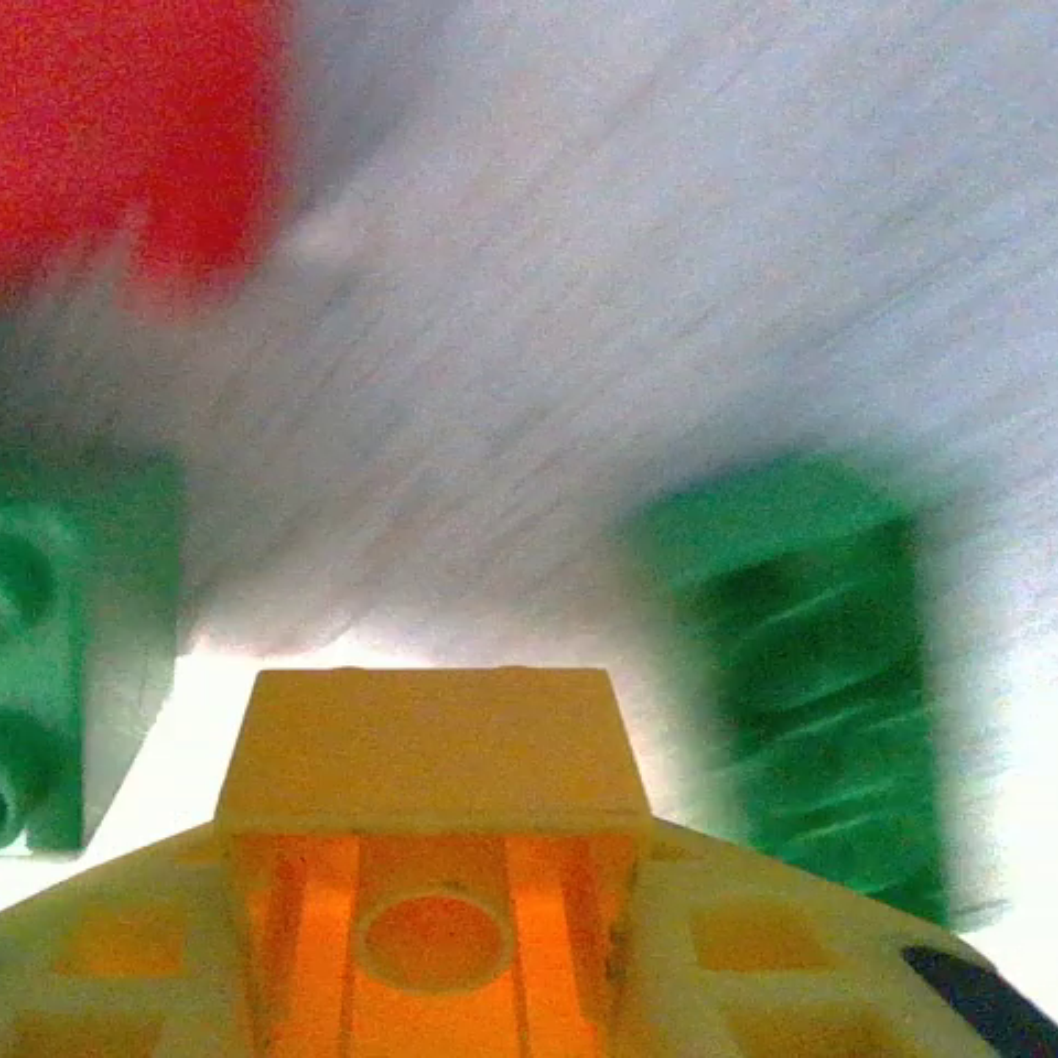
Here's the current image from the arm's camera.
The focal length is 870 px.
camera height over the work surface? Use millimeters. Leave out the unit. 103
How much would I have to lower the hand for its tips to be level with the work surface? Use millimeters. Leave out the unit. 29
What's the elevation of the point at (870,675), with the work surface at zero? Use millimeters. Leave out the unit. 21
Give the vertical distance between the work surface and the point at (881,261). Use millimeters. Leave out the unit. 0
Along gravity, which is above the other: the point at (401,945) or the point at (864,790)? point at (401,945)
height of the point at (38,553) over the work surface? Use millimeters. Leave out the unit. 33
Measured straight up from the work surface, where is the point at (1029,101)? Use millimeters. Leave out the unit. 0
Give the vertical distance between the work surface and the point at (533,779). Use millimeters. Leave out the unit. 46
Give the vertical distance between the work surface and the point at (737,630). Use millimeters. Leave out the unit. 21
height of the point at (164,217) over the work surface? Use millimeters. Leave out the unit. 29
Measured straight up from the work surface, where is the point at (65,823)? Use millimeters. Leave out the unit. 40
